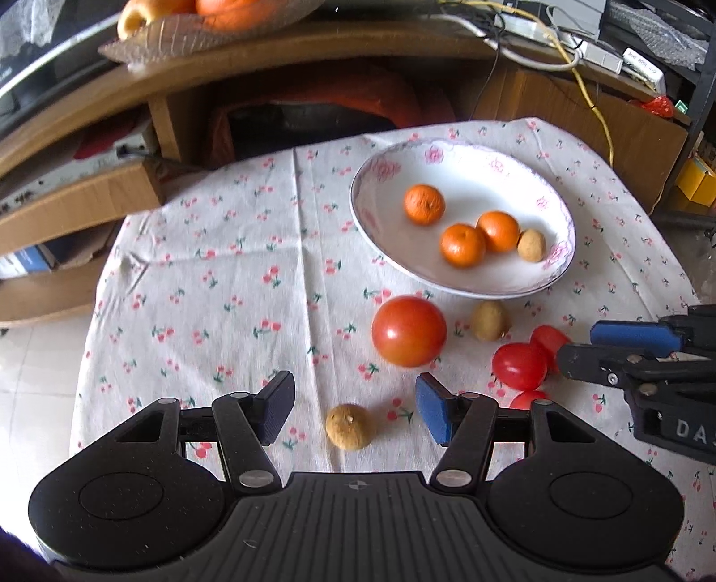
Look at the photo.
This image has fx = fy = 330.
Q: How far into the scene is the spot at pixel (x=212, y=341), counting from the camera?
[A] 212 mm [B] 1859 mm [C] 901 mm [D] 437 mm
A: [A]
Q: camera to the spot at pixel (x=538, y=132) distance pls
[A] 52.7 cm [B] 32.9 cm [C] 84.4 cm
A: [B]
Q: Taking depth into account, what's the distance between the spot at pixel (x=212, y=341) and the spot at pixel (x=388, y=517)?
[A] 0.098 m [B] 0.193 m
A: [B]
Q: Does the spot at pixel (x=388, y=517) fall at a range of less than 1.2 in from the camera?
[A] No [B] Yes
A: [A]
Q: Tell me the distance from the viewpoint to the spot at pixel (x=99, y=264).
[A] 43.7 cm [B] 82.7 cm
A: [A]
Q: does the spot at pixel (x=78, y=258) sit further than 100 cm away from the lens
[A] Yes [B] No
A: [B]
